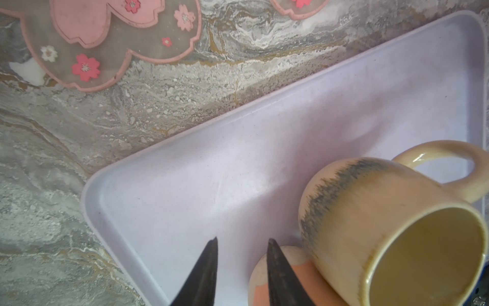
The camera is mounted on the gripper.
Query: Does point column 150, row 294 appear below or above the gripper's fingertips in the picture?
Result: below
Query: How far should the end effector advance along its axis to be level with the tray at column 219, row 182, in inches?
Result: 2.8 inches
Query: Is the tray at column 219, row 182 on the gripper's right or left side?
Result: left
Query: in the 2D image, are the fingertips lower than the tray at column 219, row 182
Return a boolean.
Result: true
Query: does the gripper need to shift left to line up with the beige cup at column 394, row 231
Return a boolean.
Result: false
